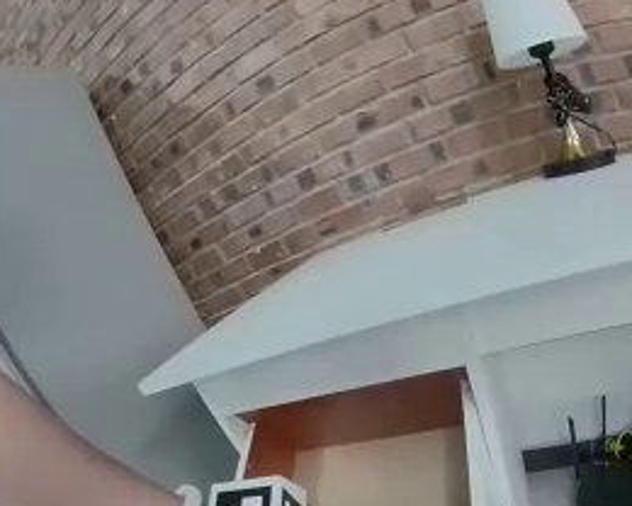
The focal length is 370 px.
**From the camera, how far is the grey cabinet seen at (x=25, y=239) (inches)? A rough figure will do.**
26in

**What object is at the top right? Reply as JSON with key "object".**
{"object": "lamp"}

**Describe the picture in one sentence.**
A tilted view shows a white piece of furniture with open compartments against a brick wall, with a lamp on top and a large grey panel to the left.

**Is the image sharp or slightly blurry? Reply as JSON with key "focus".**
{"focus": "slightly blurry"}

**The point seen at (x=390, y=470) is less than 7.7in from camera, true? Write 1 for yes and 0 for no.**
0

